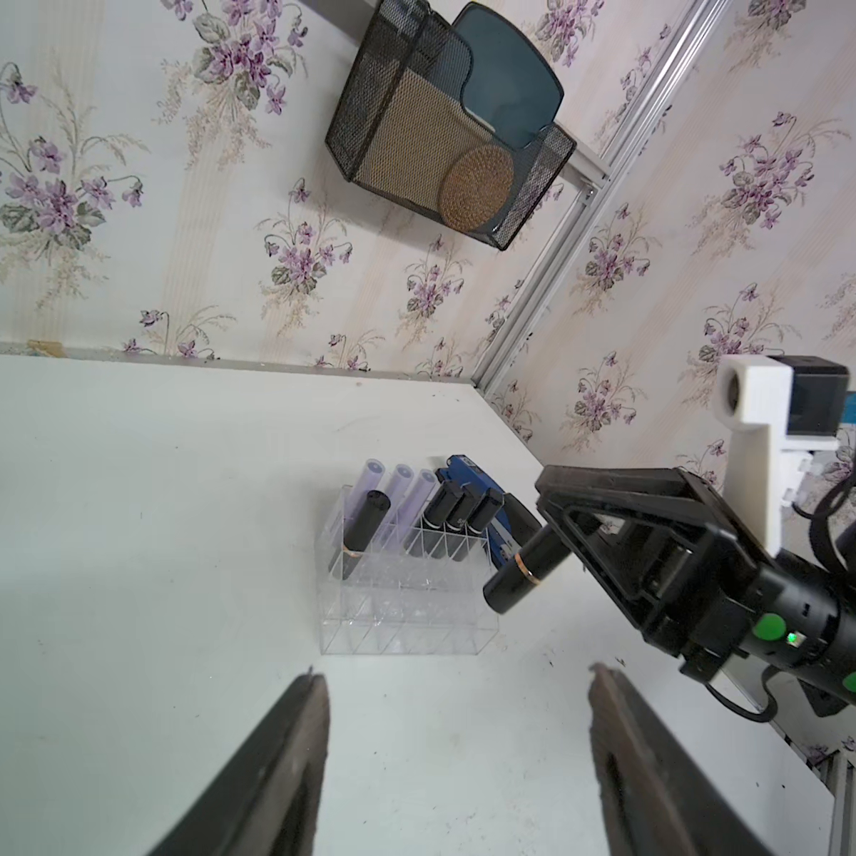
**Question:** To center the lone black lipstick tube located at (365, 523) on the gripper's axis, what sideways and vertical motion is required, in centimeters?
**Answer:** 7.5 centimeters to the left and 14.3 centimeters down.

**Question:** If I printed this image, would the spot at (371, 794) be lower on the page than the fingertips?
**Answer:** Yes.

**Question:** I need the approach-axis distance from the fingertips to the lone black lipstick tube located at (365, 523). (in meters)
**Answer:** 0.233 meters.

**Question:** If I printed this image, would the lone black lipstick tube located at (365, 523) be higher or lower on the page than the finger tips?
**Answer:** Higher.

